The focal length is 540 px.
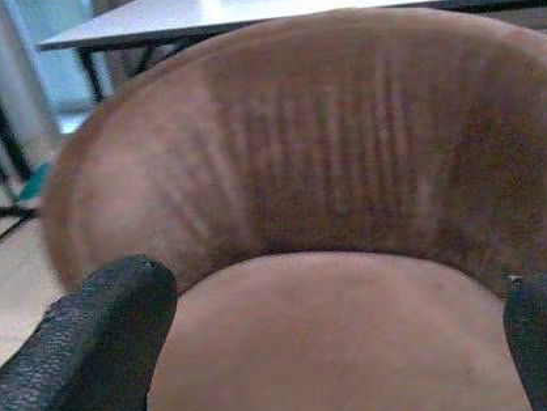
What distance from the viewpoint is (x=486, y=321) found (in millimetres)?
703

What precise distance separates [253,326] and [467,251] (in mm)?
333

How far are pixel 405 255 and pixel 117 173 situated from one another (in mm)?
469

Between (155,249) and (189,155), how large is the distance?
0.519 feet

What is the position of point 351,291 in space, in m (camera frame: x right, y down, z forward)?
(0.117, 0.129, 0.788)

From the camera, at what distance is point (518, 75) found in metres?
0.703

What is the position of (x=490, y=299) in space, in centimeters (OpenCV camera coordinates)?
(31.1, 13.5, 74.7)

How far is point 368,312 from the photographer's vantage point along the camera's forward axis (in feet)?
2.413

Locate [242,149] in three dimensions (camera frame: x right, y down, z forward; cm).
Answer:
(-4.9, -8.8, 87.9)

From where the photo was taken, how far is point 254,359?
67.8 centimetres

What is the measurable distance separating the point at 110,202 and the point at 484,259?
54.6cm

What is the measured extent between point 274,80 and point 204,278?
0.345 m

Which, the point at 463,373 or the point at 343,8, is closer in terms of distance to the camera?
the point at 463,373

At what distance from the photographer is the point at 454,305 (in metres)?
0.735

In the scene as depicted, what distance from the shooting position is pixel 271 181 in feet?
2.894

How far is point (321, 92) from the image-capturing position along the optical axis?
33.46 inches

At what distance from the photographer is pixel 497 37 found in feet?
2.482

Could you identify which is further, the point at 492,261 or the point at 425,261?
the point at 425,261

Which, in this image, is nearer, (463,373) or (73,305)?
(73,305)

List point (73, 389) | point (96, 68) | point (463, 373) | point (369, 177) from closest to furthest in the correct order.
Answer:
point (73, 389)
point (463, 373)
point (369, 177)
point (96, 68)

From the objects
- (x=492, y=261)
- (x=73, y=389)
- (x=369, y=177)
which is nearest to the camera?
(x=73, y=389)

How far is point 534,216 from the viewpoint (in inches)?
25.13

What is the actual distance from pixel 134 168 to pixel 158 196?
0.187 ft
